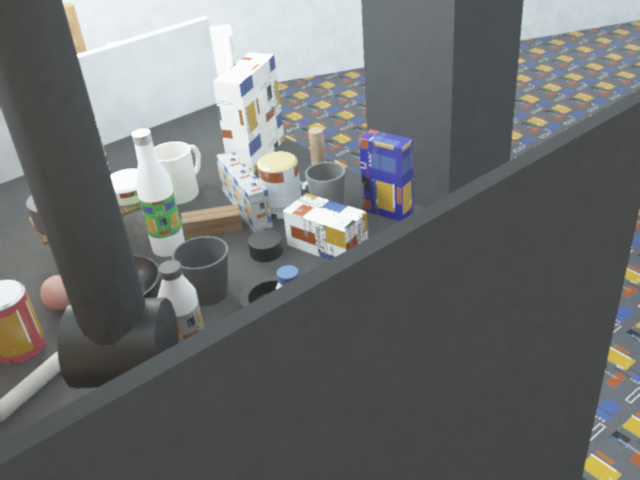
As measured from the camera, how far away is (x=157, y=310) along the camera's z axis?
2.692 feet

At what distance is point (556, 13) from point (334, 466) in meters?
4.27

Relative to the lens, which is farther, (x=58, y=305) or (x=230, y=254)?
(x=230, y=254)

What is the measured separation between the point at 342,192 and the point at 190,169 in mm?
325

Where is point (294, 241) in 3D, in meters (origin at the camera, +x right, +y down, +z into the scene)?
(-0.045, 0.003, 1.249)

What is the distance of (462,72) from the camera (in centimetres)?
222.4

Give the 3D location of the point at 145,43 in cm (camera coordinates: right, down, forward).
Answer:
(-40.3, -45.4, 162.7)

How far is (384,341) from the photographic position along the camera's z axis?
70.8cm

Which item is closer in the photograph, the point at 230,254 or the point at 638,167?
the point at 638,167

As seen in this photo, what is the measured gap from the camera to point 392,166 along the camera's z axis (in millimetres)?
1241

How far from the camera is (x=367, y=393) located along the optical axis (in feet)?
2.38

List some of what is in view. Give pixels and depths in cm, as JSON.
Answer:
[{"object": "cup", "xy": [209, 276], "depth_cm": 110.0}, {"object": "cap", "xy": [265, 245], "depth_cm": 122.0}]

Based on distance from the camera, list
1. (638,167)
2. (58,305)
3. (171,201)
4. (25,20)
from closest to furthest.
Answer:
(25,20)
(638,167)
(58,305)
(171,201)

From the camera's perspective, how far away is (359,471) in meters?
0.78

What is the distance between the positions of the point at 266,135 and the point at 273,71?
0.14m

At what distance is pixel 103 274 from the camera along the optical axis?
29.71 inches

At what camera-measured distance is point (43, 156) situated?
2.200ft

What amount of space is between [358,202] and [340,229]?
0.21m
